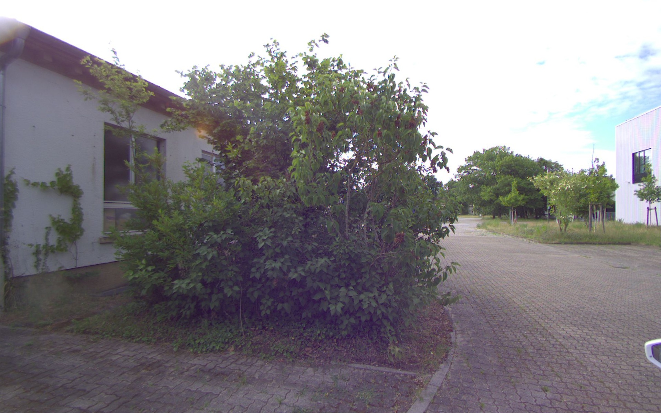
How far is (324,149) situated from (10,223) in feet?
17.4

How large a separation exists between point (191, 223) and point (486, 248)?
567 inches

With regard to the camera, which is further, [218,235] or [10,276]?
[10,276]

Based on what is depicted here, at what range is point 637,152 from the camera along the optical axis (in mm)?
47263

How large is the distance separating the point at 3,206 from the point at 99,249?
1.77 m

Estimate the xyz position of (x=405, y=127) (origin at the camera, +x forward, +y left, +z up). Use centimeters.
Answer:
(303, -65, 70)

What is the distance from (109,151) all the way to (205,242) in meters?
7.62

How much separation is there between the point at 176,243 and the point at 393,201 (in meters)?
2.64

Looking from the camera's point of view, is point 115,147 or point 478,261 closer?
point 115,147

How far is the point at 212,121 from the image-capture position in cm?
642

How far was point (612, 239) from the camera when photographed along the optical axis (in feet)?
59.8

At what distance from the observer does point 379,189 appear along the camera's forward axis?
370cm

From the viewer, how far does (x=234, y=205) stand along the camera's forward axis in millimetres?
4215

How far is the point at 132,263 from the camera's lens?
4.43 metres

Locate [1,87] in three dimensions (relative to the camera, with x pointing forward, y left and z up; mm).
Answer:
(5098, 4989, 1759)

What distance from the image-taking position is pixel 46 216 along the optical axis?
226 inches

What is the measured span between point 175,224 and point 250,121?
1678 mm

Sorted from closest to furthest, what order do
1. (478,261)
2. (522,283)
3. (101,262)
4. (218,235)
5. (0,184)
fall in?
(218,235)
(0,184)
(101,262)
(522,283)
(478,261)

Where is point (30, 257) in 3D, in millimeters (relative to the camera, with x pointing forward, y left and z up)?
(5484, 4891, -750)

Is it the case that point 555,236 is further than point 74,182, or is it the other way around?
point 555,236

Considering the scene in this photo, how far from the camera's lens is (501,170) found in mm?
76111

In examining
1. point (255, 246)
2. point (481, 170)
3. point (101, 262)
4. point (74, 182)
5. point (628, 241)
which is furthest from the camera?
point (481, 170)

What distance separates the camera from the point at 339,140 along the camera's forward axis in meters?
3.46
